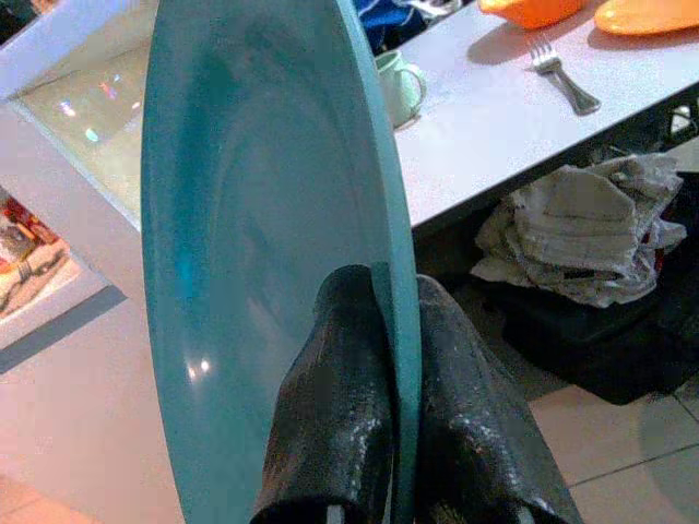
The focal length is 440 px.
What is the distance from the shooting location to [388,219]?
0.063 meters

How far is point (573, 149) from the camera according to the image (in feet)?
1.146

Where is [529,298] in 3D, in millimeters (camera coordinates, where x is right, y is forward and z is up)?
(349, 856, -82)

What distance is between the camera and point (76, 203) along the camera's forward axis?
20.12 inches

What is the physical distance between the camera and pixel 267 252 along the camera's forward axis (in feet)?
0.524

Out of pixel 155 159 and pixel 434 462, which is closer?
pixel 434 462

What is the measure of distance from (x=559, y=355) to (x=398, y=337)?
89.1 cm

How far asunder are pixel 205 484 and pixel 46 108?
0.495 m

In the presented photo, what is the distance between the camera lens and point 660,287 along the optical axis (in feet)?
2.395

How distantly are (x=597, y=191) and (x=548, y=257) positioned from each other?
14.0 cm

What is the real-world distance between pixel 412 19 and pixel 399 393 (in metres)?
1.019

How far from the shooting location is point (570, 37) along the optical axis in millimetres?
501

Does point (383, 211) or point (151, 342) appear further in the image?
point (151, 342)

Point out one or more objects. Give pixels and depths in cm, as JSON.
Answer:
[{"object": "fork", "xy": [582, 100], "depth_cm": 38.8}]

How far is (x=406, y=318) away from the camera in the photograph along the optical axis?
6.1cm

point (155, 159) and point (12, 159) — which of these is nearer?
point (155, 159)

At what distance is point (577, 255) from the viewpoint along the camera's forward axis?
2.557ft

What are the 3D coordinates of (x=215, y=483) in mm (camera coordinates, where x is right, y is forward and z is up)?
(-56, 182, -94)
